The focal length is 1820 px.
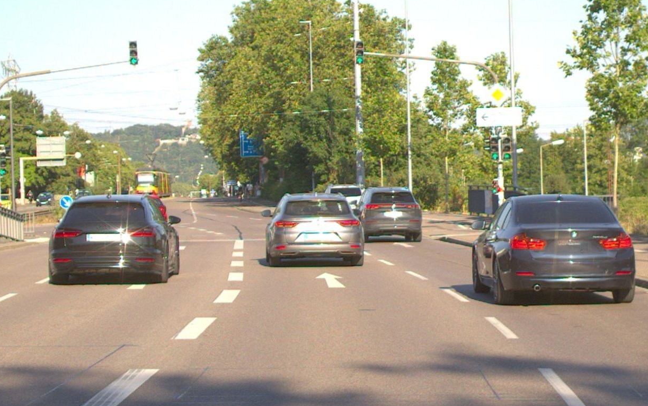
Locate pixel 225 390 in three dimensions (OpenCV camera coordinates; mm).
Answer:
(-743, 1406, 13776)

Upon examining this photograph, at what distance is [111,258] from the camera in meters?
28.1

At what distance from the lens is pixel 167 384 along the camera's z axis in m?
14.3

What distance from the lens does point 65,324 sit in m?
20.5

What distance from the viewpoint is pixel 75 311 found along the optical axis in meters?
22.7

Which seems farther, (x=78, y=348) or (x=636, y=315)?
(x=636, y=315)

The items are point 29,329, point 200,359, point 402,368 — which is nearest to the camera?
point 402,368

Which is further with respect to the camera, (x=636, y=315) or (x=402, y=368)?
(x=636, y=315)

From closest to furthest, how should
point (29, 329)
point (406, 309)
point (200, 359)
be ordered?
point (200, 359)
point (29, 329)
point (406, 309)

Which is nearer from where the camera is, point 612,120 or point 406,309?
point 406,309

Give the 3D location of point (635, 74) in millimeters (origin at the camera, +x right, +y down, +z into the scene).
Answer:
(9674, -3967, 56060)

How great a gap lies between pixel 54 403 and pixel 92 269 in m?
15.1

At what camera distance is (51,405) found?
1292 centimetres

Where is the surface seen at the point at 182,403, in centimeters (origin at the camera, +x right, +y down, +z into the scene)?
(-102, 142, 1308)

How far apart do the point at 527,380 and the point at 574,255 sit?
25.6ft

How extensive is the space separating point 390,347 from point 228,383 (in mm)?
3225

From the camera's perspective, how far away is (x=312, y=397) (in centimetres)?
1340

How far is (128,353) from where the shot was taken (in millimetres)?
17028

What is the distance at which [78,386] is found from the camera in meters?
14.3

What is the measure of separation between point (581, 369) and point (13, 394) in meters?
4.74

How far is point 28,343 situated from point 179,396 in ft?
16.4

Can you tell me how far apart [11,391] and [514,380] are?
3.93m

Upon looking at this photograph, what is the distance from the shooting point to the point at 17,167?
178ft
